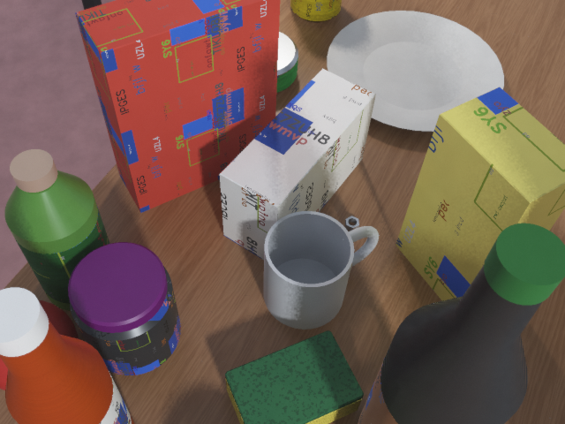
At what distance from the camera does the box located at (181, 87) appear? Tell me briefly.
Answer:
Roughly 53.2 cm.
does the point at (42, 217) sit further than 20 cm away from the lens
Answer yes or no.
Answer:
yes
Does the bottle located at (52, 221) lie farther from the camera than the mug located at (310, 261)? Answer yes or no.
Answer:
no
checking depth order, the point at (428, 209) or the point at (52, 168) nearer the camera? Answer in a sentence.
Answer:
That would be the point at (52, 168).
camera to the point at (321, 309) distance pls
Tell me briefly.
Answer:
53.6 cm from the camera.
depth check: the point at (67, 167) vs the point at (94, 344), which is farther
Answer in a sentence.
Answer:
I'd go with the point at (67, 167).
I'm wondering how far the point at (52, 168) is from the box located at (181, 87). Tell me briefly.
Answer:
Estimated: 13.5 cm.
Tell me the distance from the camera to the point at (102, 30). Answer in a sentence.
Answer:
That's 47.9 cm.
